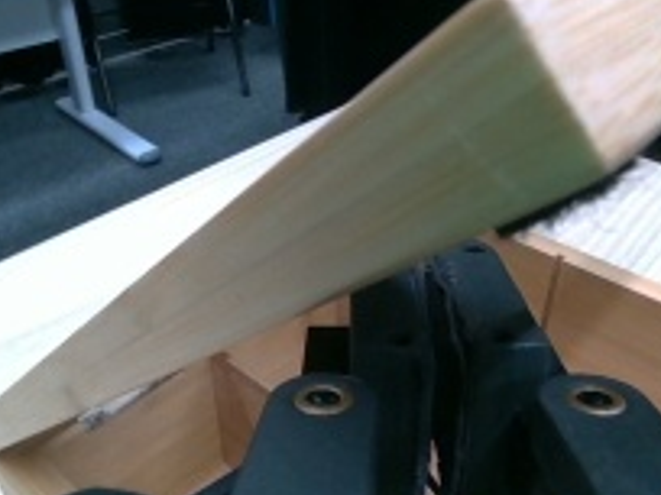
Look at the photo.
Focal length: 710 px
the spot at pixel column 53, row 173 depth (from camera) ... 1892 mm
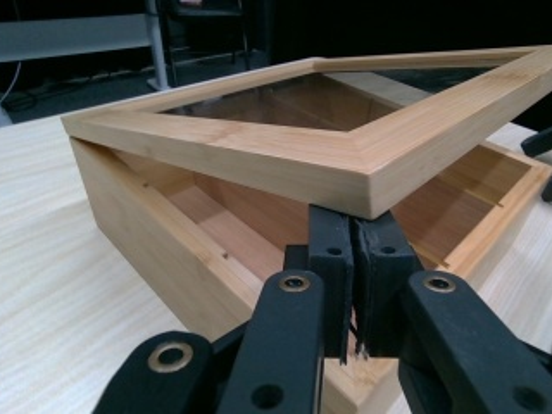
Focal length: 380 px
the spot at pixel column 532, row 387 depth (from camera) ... 45 mm
